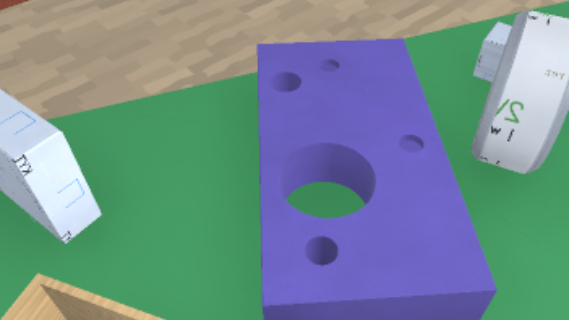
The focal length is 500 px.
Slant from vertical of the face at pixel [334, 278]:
90°
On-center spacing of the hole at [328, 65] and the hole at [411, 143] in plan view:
8 cm
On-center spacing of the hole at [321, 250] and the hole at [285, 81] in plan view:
12 cm
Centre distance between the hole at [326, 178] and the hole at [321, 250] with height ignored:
4 cm
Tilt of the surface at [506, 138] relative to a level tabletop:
88°
